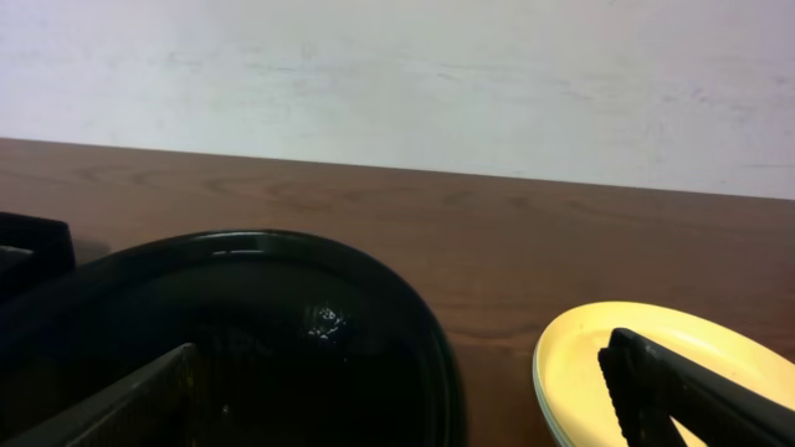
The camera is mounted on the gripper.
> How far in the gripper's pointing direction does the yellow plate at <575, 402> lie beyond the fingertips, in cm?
About 13 centimetres.
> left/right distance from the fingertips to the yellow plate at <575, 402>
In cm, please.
Close to 12 centimetres to the right.
